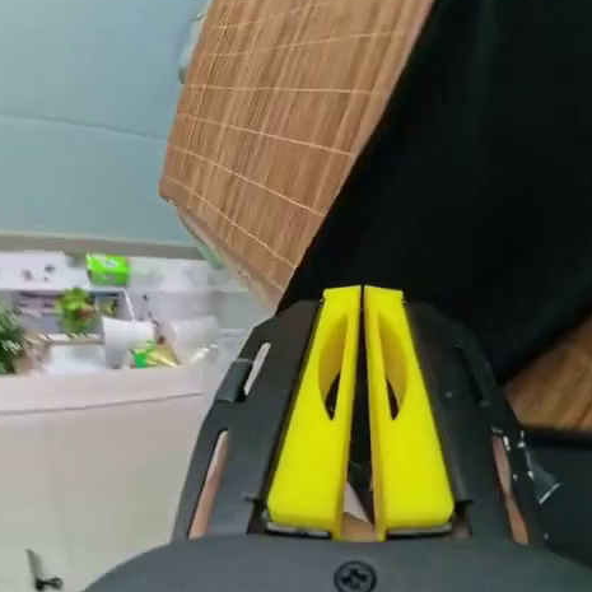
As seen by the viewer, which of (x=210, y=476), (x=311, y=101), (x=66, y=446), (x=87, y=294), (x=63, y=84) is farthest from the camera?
(x=87, y=294)

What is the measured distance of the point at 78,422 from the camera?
175.6cm

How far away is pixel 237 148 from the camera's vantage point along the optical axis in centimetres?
56.6

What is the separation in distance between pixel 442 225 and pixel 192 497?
26.2 cm

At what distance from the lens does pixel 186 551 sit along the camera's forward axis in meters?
0.051

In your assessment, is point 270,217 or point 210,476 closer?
point 210,476

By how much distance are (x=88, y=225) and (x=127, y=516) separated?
1.296 m

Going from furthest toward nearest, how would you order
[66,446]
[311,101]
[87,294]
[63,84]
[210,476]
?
[87,294] → [66,446] → [63,84] → [311,101] → [210,476]

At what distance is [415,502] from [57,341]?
3.511 meters

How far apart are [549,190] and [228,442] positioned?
0.250 m

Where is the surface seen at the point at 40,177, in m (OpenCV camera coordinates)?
(-1.007, -0.447, 1.181)

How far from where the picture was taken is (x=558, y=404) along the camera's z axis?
20.3 centimetres

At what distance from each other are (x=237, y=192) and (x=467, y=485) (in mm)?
550

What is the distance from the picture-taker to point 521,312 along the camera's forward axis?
0.226 meters

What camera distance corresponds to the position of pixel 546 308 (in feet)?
0.692

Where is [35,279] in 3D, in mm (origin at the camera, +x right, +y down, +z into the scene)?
(-3295, -208, 3935)

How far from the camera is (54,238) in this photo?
1318 millimetres

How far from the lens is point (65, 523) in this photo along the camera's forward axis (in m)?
1.262

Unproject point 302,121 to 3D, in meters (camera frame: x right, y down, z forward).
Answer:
(0.003, -0.222, 0.432)

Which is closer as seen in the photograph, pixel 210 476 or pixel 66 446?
pixel 210 476

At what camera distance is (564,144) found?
7.45 inches

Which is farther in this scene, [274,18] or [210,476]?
[274,18]

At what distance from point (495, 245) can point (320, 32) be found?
381mm
